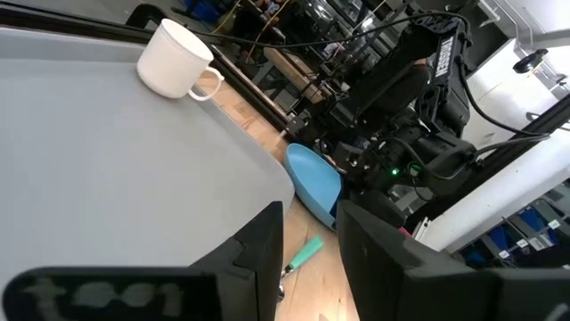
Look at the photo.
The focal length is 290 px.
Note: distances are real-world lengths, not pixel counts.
[INFO] the spot at (145, 247) → the spot at (354, 218) length: 22 centimeters
[INFO] the spot at (145, 247) vs the spot at (61, 111) nearer: the spot at (145, 247)
[INFO] the spot at (354, 218) distance from lens: 9 centimeters
[INFO] farther one between the spot at (115, 120) and the spot at (285, 222): the spot at (285, 222)
[INFO] the spot at (523, 65) camera depth: 392 centimeters
[INFO] the spot at (201, 148) depth: 43 centimeters
